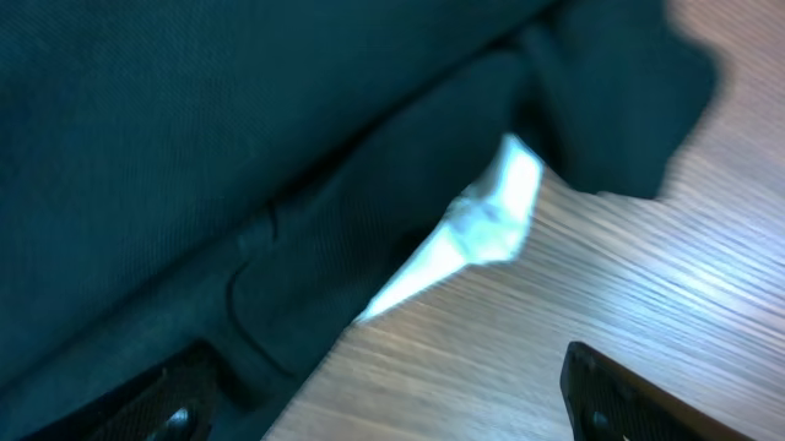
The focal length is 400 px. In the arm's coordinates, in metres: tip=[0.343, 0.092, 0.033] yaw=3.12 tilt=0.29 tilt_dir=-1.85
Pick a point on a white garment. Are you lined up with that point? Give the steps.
White garment: at (481, 232)
Where the gripper would land: (381, 301)
Gap right in the image ≈ 0.032 m
Gap up in the image ≈ 0.024 m
Image right, in the arm's axes = (cos(yaw), sin(yaw)) = (cos(3.12), sin(3.12)) = (-1.000, 0.022)
Image up, in the arm's axes = (-sin(yaw), cos(yaw)) = (-0.022, -1.000)
Move = gap right * image right + gap up * image up = 0.032 * (-1.000, 0.022) + 0.024 * (-0.022, -1.000) = (-0.033, -0.023) m
New position = tip + move = (0.343, 0.092) + (-0.033, -0.023) = (0.310, 0.069) m
Length of the move = sqrt((-0.033)^2 + (-0.023)^2) = 0.040 m
Lined up (within 0.02 m)? 0.040 >= 0.02, so no
